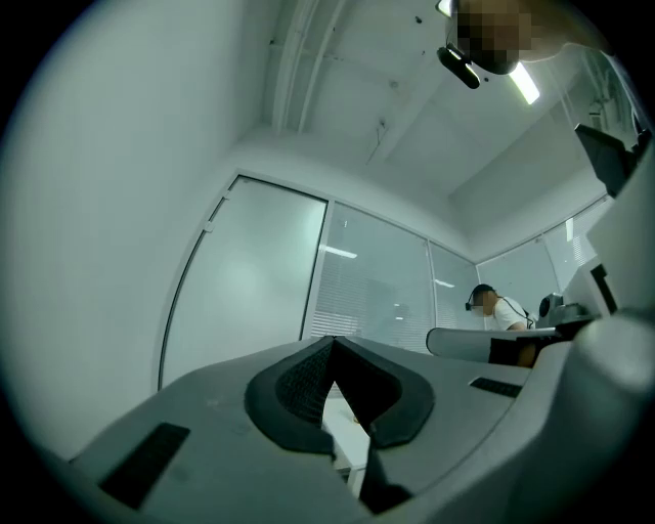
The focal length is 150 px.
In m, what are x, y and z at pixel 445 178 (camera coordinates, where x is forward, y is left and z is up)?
(2.198, -2.038, 1.478)

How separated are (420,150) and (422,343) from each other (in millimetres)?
2601

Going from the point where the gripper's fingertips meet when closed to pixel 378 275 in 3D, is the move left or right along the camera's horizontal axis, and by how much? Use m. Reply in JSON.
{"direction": "right", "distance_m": 0.403}

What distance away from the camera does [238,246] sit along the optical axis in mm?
1051

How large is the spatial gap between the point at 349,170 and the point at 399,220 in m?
0.852

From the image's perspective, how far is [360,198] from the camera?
1.593m

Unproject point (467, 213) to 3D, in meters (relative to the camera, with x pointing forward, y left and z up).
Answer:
(2.257, -2.514, 0.889)

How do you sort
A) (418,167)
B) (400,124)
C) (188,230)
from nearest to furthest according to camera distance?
(188,230)
(400,124)
(418,167)

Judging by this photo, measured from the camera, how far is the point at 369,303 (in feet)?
3.959

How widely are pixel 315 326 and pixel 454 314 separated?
1.629 meters

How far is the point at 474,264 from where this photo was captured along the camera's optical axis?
199.7cm

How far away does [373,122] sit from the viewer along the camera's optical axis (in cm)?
166.7

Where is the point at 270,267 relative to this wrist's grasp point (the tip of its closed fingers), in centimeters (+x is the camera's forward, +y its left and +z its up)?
(96.9, 44.6, 0.8)

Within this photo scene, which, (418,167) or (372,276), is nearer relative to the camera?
(372,276)

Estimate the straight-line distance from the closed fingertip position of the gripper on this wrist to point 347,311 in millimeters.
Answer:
1074

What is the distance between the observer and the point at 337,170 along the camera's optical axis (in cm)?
164.2

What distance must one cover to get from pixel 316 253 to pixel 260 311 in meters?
0.602

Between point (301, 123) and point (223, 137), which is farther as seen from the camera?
point (301, 123)

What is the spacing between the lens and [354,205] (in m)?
1.498

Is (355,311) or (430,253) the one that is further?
(430,253)

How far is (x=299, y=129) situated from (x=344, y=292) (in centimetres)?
208.7

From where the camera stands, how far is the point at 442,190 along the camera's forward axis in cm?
243.0

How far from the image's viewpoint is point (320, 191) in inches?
56.28

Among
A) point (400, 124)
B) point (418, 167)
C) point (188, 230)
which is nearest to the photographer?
point (188, 230)

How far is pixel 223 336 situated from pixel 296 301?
1.783 ft

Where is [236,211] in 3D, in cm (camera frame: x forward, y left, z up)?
(113.0, 77.6, 41.3)

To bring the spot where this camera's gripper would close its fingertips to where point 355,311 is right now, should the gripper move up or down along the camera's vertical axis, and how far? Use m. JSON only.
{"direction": "down", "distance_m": 0.333}
